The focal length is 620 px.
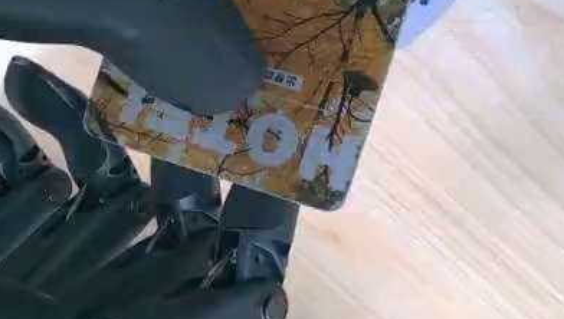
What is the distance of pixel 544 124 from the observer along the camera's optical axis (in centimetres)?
19.8

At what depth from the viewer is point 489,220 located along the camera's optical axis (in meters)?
0.242

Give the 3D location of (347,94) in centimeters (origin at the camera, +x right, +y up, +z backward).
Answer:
(1.2, 1.2, -11.9)

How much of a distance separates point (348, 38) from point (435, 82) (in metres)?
0.096

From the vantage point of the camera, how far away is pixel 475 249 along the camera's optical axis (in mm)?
258

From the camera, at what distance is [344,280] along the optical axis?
1.087 ft

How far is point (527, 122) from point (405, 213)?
0.076 meters

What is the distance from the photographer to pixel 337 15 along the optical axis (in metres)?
0.119

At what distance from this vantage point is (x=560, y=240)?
0.231m

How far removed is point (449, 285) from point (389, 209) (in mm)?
51

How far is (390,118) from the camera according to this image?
9.01 inches

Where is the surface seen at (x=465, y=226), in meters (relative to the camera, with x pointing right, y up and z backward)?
(0.072, -0.027, -0.250)

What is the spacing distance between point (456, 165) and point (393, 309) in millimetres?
123

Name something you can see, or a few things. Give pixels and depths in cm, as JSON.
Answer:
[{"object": "card", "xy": [275, 10], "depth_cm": 12.0}]

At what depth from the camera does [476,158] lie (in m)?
0.222
